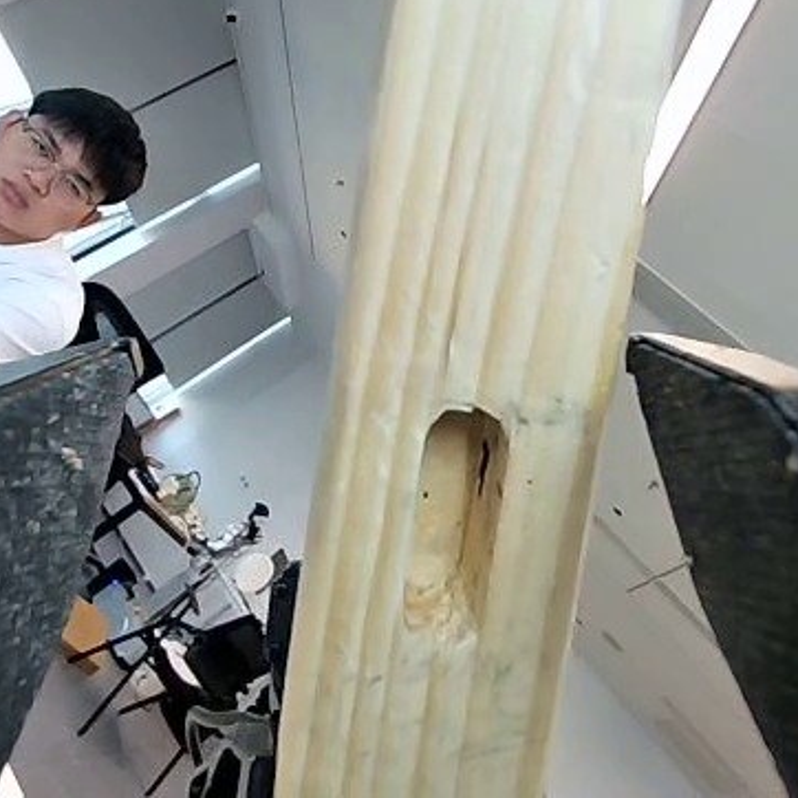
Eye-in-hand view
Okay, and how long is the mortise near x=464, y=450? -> It measures roughly 2.9 centimeters.
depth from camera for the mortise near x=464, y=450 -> 8.7 centimeters from the camera.
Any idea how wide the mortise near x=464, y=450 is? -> roughly 1.0 centimeters
